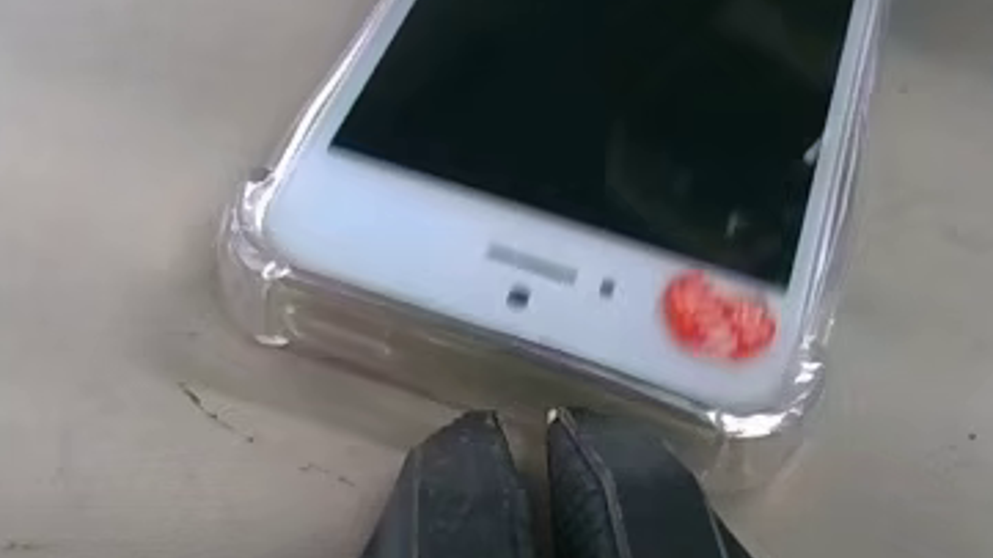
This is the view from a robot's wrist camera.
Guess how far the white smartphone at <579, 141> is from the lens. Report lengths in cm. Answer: ~11.7 centimeters
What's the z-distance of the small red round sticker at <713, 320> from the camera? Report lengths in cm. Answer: ~10.4 centimeters
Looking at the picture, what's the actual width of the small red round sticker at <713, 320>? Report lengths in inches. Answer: ~0.4 inches
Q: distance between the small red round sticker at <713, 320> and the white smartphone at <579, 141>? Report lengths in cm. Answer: ~2.6 centimeters
